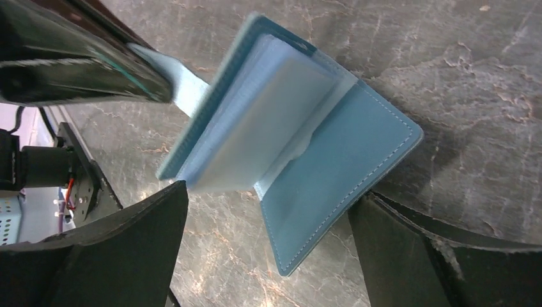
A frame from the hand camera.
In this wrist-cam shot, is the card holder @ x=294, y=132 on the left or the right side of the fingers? right
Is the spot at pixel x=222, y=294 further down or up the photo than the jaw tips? Down
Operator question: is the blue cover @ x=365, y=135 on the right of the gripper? Yep
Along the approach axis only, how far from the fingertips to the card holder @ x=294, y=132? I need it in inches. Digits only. 1.0
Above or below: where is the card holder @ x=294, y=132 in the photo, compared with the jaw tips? Above
